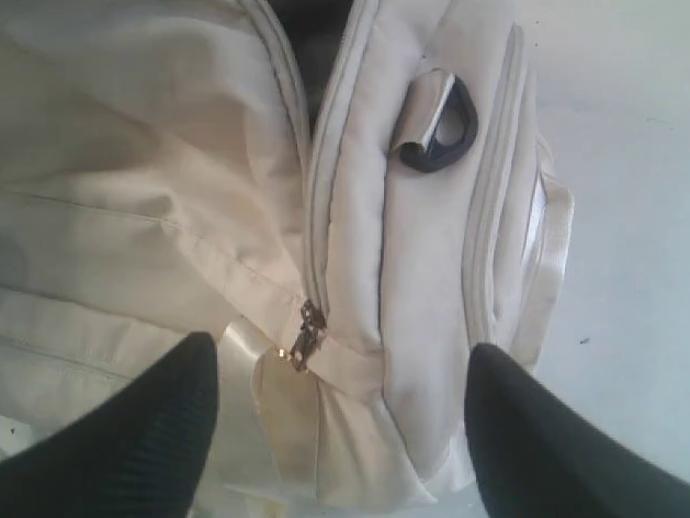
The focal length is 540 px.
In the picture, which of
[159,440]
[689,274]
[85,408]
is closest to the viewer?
[159,440]

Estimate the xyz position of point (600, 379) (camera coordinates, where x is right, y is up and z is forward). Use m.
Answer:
(0.176, -0.082, 0.379)

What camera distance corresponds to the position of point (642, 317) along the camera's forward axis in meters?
0.389

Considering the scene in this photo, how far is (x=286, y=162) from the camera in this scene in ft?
0.870

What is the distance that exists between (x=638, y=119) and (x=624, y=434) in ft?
0.785

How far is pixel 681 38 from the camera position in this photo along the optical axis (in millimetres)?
442

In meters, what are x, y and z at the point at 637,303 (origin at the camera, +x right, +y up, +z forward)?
(0.209, -0.031, 0.391)

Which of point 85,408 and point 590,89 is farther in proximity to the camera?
point 590,89

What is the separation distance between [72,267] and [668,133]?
1.443 feet

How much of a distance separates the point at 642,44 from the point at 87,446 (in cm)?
50.7

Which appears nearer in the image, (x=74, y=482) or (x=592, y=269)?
(x=74, y=482)

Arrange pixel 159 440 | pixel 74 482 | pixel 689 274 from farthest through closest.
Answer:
1. pixel 689 274
2. pixel 159 440
3. pixel 74 482

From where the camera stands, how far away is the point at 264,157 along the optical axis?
265 mm

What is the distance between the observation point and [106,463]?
7.2 cm

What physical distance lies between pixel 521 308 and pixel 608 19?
268 millimetres

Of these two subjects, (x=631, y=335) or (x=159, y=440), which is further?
(x=631, y=335)

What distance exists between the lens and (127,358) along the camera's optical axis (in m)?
0.319

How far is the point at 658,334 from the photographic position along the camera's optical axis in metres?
0.384

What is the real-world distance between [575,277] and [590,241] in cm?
3.0

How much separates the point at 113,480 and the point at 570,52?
48.3 centimetres

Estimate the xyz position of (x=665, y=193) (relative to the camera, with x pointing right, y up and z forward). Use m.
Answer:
(0.241, 0.049, 0.410)

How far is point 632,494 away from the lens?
68 mm

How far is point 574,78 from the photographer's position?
44.5cm
